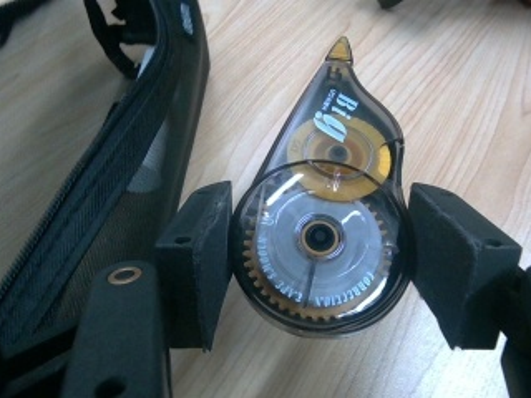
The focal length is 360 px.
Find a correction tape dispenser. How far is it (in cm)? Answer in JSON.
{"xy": [321, 224], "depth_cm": 9.2}
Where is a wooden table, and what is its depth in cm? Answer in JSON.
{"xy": [515, 106], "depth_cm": 21.2}
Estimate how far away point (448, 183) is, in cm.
18.6
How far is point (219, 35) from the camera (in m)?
0.250
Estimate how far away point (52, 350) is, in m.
0.064
